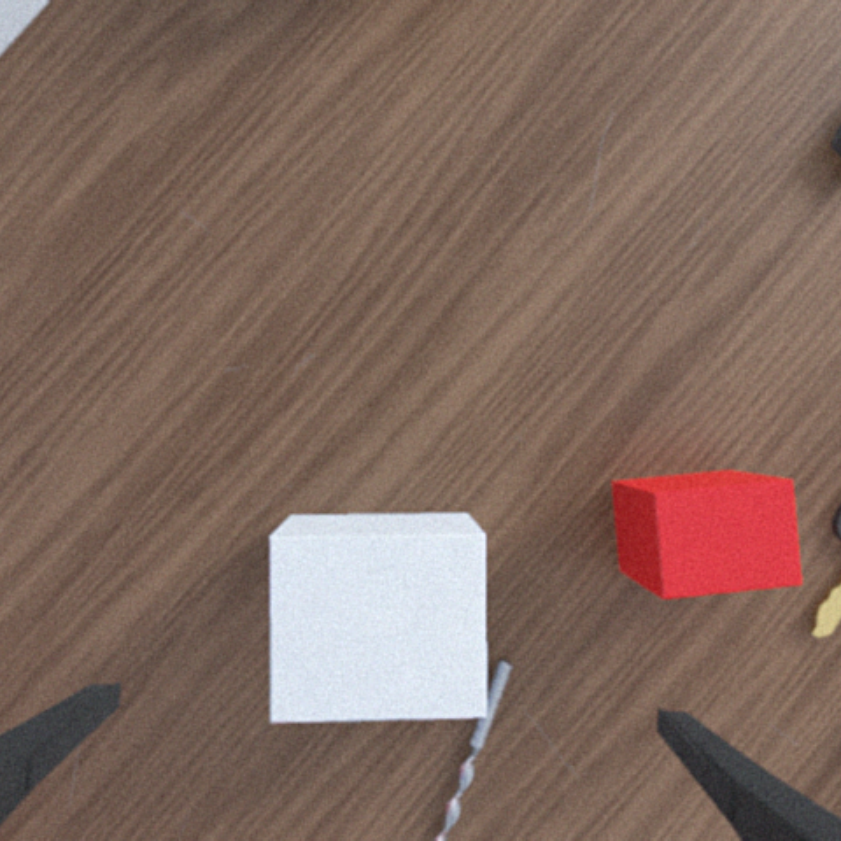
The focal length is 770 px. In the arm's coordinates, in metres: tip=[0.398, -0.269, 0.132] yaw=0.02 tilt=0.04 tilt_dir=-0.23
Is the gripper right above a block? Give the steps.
Block: at (377, 617)
Spot straight below the gripper: (389, 637)
Error right in the image ~ -0.003 m
Error up in the image ~ 0.005 m
Image right, in the arm's axes = (cos(yaw), sin(yaw)) = (cos(0.02), sin(0.02)) = (1.000, 0.020)
Image up, in the arm's axes = (-sin(yaw), cos(yaw)) = (-0.020, 1.000)
Move = error right * image right + error up * image up = -0.003 * (1.000, 0.020) + 0.005 * (-0.020, 1.000) = (-0.003, 0.005) m
Goal = tip + move = (0.398, -0.269) + (-0.003, 0.005) = (0.395, -0.264) m
Distance to move = sqrt((-0.003)**2 + 0.005**2) = 0.006 m
Lined up (within 0.02 m)? 0.006 < 0.02, so yes
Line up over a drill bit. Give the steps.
Drill bit: at (475, 745)
Spot straight below the gripper: (389, 637)
Error right in the image ~ 0.028 m
Error up in the image ~ -0.042 m
Image right, in the arm's axes = (cos(yaw), sin(yaw)) = (cos(0.02), sin(0.02)) = (1.000, 0.020)
Image up, in the arm's axes = (-sin(yaw), cos(yaw)) = (-0.020, 1.000)
Move = error right * image right + error up * image up = 0.028 * (1.000, 0.020) + (-0.042) * (-0.020, 1.000) = (0.029, -0.041) m
Goal = tip + move = (0.398, -0.269) + (0.029, -0.041) = (0.427, -0.310) m
Distance to move = sqrt(0.029**2 + (-0.041)**2) = 0.050 m
Already lined up (within 0.02 m)? 0.050 >= 0.02, so no
